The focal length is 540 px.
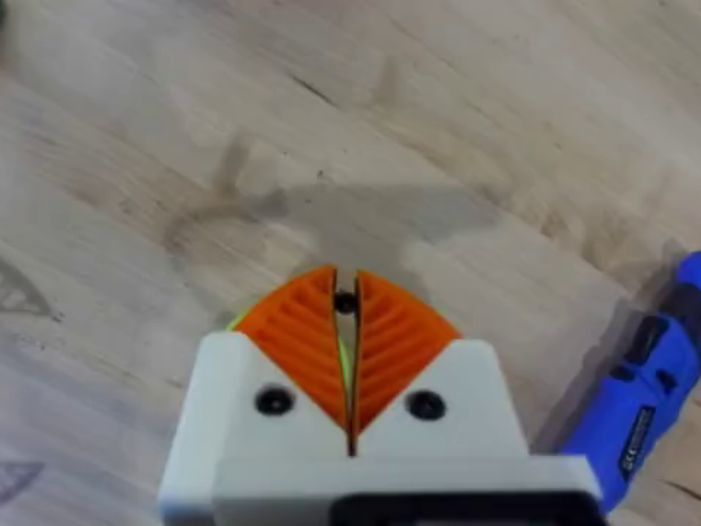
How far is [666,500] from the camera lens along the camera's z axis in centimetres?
42.2

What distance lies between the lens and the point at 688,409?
416 mm

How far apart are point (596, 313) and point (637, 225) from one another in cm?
6.9

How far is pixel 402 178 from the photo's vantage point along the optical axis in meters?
0.36

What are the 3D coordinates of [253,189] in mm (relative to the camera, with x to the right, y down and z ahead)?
(-63, -48, 345)

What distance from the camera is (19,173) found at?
0.32 meters

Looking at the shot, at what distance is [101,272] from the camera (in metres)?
0.34

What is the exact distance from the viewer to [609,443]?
1.211ft

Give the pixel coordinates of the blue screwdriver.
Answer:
(657,395)

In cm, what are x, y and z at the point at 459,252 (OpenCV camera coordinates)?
(7.5, -0.8, 37.2)

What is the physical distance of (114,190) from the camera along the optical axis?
33.2 centimetres

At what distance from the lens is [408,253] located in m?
0.37

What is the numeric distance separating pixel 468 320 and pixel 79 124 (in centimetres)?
28.3

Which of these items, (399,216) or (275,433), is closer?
(275,433)

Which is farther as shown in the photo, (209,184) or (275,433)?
(209,184)

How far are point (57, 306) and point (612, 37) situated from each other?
40.7 cm

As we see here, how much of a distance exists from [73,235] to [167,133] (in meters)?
0.09
